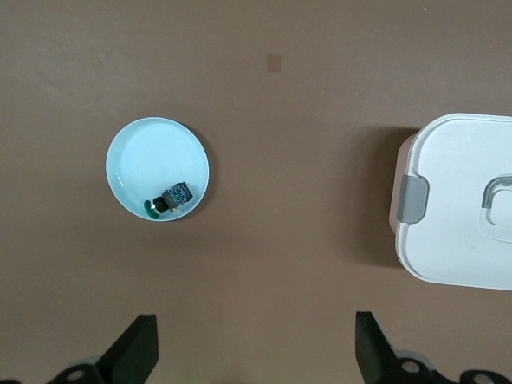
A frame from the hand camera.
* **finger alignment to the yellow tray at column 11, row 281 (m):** no yellow tray in view
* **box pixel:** column 485, row 205
